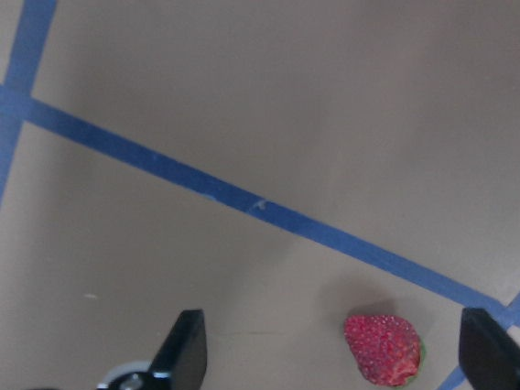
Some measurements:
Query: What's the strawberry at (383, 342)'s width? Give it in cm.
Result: 3.1 cm
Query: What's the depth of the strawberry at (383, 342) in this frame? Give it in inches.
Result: 7.4 in
